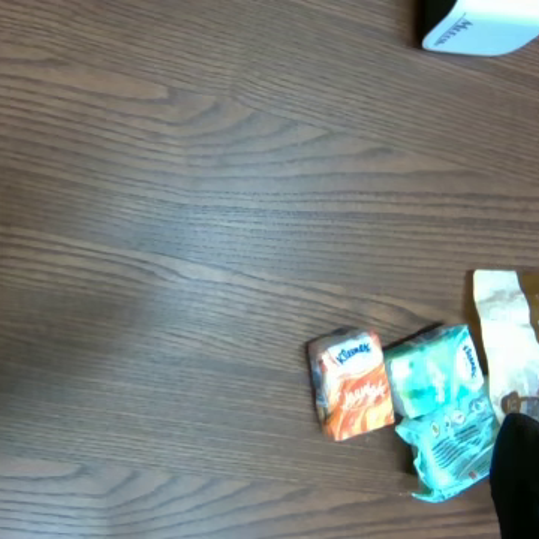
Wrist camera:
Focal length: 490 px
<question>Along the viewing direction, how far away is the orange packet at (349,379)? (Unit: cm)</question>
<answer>36.1 cm</answer>
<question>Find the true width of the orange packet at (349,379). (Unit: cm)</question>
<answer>5.4 cm</answer>
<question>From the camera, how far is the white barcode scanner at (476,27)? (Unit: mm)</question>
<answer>366 mm</answer>
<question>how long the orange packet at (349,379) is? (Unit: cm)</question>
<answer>7.8 cm</answer>
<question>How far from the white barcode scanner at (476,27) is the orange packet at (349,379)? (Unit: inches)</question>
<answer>11.2 in</answer>
